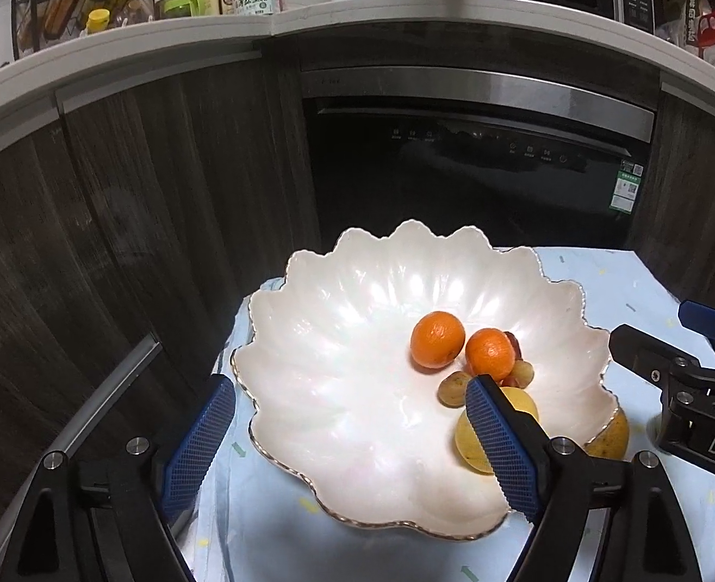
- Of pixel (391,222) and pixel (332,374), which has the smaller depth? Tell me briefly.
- Pixel (332,374) is nearer.
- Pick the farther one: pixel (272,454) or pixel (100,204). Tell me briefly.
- Pixel (100,204), I'd say.
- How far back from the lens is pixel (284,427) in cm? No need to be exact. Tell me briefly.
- Depth: 20 cm.
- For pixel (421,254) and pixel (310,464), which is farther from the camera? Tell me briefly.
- pixel (421,254)
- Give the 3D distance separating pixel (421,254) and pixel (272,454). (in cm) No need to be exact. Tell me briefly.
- Estimated: 24 cm.
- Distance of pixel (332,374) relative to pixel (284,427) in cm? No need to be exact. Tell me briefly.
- That's roughly 8 cm.
